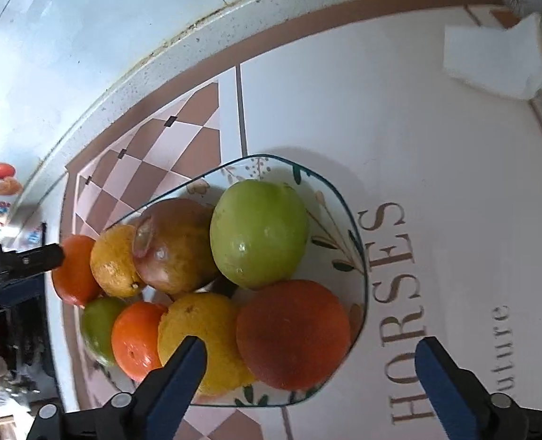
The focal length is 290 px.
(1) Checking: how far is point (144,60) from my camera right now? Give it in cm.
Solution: 27.0 centimetres.
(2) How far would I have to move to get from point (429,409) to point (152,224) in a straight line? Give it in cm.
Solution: It's about 20.6 centimetres.
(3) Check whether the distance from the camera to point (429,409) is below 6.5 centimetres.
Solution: Nope
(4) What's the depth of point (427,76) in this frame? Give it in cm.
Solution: Estimated at 17.6 centimetres.
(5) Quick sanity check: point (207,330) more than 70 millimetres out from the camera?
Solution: Yep
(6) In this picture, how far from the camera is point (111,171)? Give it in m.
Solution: Approximately 0.319 metres.
